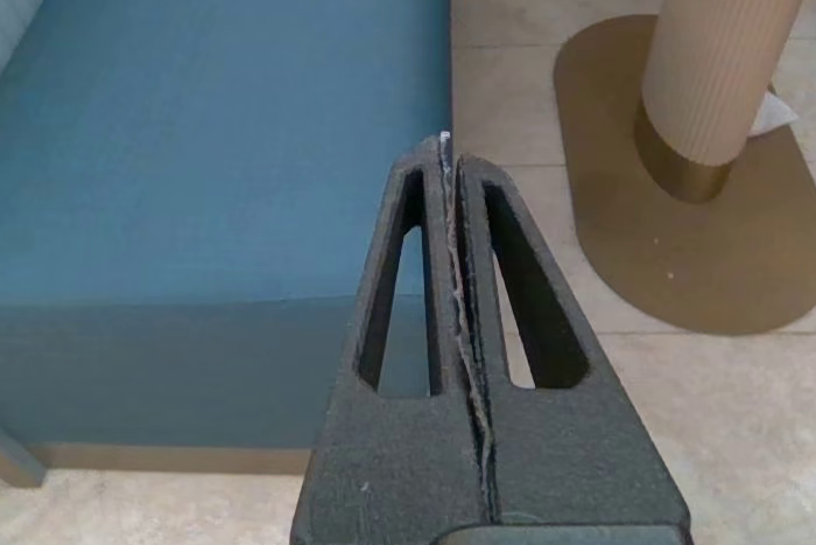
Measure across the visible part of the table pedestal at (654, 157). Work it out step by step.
Real size ≈ 37.6 cm
Edge pixels: (567, 170), (792, 137)
Size in the image = √((792 - 567)² + (170 - 137)²) = 227 px
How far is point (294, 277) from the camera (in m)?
0.626
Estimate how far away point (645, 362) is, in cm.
100.6
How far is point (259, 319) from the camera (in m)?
0.648
